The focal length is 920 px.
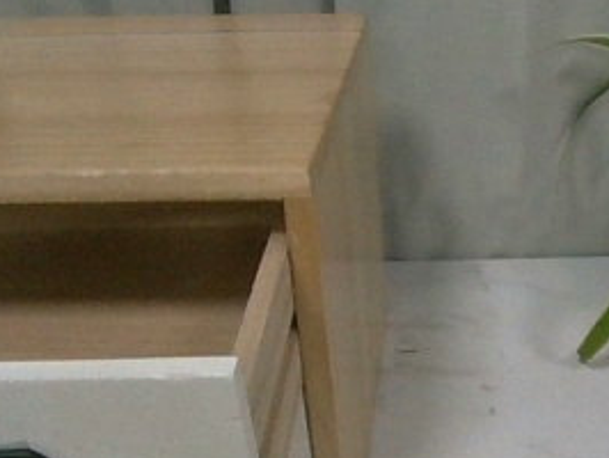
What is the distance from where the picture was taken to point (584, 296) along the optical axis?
0.653 metres

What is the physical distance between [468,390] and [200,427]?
13.28 inches

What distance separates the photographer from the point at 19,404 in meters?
0.256

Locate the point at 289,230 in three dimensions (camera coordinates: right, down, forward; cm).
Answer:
(-0.5, 0.1, 34.8)

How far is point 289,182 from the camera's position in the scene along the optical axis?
13.38 inches

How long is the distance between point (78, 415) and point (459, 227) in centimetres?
49.2

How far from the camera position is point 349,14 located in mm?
573

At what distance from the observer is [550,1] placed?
61.0cm

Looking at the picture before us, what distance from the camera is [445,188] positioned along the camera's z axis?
694 mm

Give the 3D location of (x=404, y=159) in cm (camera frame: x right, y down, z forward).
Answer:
(7.5, -5.1, 68.3)

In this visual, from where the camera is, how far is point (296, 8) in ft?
2.058

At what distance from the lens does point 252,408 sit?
26.8 cm

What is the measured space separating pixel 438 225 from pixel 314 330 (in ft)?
1.200

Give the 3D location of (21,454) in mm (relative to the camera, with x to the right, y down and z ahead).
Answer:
(-76, 62, 261)

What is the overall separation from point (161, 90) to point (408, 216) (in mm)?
307

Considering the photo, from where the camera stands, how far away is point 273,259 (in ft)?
1.124
